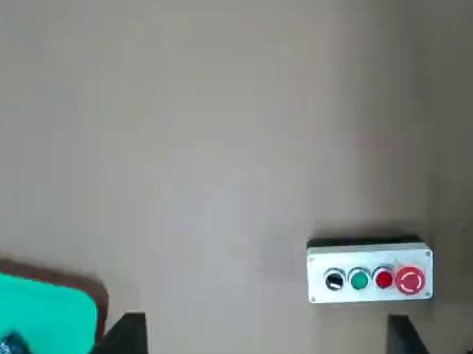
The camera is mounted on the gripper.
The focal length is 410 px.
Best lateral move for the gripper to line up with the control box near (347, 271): right.
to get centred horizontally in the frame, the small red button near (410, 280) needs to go left.
